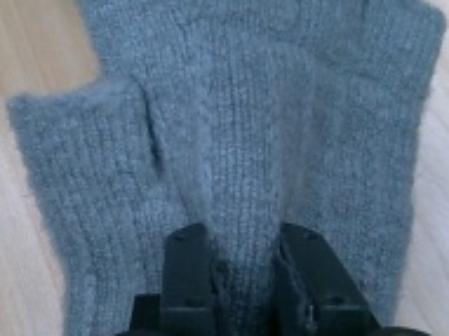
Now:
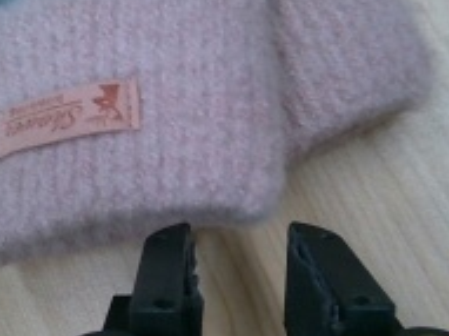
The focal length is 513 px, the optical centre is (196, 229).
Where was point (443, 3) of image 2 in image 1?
[405, 304]
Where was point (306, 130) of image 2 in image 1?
out of view
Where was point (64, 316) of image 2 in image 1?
out of view
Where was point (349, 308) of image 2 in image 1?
on the gripper
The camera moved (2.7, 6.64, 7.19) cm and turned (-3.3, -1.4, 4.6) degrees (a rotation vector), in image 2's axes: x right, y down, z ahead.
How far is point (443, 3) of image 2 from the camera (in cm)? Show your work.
Match in image 1: (405, 304)
Lens distortion: small
Corrected for the turn = (405, 304) rotated by (3.3, 1.4, -4.6) degrees = (423, 257)
Shift in y = 257 - 3 = 254 px
Pixels from centre = 257 - 229 = 28 px
Depth = (focal length × move down - pixels from centre × move ahead) / shift = (513 × 6.64 - 28 × 7.19) / 254 = (3406.32 - 201.32) / 254 = 3205 / 254 = 12.6 cm
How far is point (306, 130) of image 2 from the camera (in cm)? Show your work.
Match in image 1: out of view, so can't triangulate
Depth ≈ 11.1 cm
